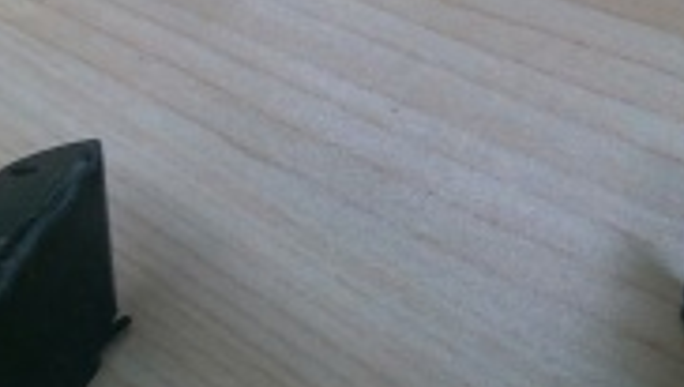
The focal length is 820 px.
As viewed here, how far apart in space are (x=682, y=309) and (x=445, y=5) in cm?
5.5

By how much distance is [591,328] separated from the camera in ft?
0.342

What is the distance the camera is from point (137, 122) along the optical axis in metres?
0.116

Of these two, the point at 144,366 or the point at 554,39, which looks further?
the point at 554,39

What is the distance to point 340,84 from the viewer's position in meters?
0.119

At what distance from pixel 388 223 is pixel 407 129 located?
15 millimetres

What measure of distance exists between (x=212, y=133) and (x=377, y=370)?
0.040 m

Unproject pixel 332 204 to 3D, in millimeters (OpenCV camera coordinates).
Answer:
(-1, 1, 111)

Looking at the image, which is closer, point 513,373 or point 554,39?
point 513,373

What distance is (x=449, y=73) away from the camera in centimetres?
12.0

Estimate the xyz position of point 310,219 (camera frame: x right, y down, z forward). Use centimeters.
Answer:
(-0.4, 0.3, 11.0)

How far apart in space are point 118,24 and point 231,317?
5.0 centimetres

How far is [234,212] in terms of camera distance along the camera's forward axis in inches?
4.35

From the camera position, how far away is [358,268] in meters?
0.107

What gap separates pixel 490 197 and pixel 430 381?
2.6 cm

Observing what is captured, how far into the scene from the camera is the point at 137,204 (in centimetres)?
11.1

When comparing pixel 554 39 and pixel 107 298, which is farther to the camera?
pixel 554 39

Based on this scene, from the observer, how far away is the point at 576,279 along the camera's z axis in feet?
0.351

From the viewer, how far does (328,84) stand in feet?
0.390

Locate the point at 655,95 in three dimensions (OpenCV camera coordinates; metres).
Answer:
(0.046, -0.014, 0.119)

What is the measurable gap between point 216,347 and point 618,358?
0.050 meters
